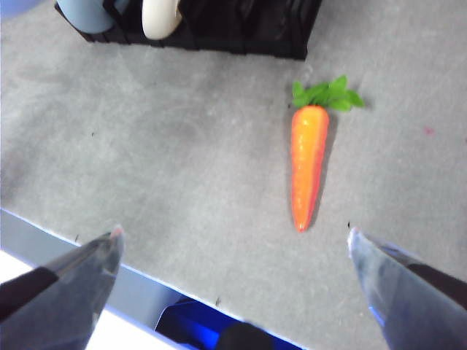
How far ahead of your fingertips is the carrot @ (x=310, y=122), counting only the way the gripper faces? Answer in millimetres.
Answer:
246mm.
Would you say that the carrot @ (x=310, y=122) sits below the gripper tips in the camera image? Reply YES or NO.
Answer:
NO.
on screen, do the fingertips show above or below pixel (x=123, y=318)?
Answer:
Above.
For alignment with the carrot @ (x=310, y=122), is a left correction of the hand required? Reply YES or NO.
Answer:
NO.
